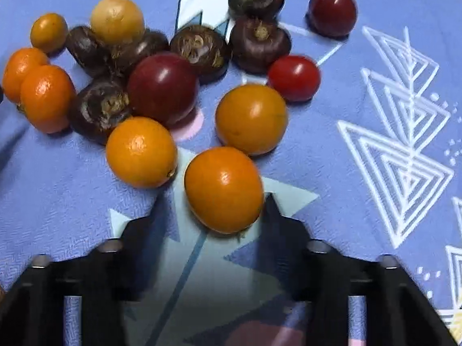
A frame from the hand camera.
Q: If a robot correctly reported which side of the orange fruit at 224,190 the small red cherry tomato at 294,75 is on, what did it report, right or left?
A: right
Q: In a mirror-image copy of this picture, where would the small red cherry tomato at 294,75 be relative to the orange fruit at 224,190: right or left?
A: left
